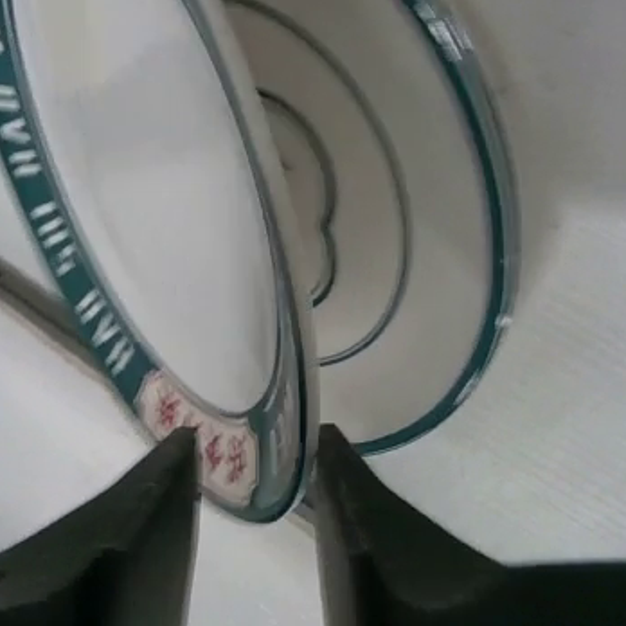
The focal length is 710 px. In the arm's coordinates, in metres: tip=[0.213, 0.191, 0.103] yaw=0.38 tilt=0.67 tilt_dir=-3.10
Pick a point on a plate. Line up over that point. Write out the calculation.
Plate: pixel (116, 85)
Where the gripper would land: (407, 294)
Gap right in the picture ≈ -0.085 m
Gap up in the picture ≈ 0.045 m
Picture right, in the arm's axes = (cos(yaw), sin(yaw)) = (cos(0.38), sin(0.38)) = (0.929, 0.371)
Picture up, in the arm's axes = (-sin(yaw), cos(yaw)) = (-0.371, 0.929)
Move = gap right × picture right + gap up × picture up = -0.085 × (0.929, 0.371) + 0.045 × (-0.371, 0.929) = (-0.096, 0.010) m
Goal = tip + move = (0.213, 0.191) + (-0.096, 0.010) = (0.117, 0.201) m
Length of the move = √((-0.096)² + 0.010²) = 0.097 m
Lined up before the move (within 0.02 m)? 0.097 ≥ 0.02, so no
